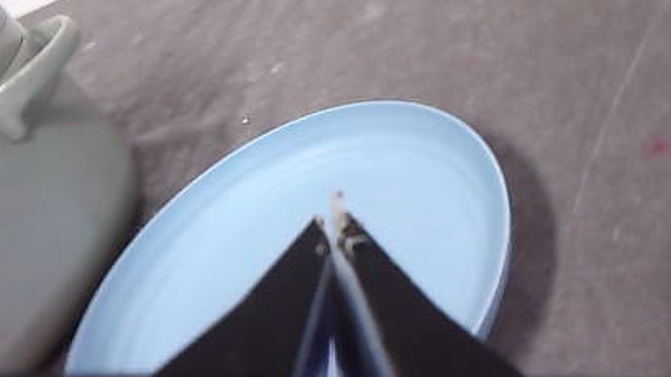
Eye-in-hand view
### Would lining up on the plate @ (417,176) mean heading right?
yes

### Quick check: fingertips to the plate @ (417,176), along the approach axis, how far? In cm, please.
Approx. 17.6 cm.

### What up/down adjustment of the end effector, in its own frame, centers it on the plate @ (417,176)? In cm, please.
Down: 8.0 cm.

